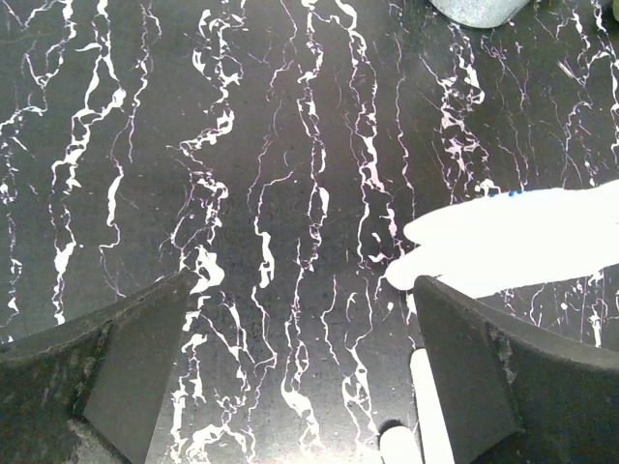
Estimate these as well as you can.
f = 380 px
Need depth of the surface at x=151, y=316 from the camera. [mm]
approximately 115 millimeters

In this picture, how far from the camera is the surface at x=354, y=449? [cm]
approximately 32.9 centimeters

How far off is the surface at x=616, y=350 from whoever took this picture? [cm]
approximately 38.7 centimeters

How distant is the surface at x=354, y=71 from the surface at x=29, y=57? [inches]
approximately 13.0 inches

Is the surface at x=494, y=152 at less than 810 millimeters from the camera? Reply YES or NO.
YES

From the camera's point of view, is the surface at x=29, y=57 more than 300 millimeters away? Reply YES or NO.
YES

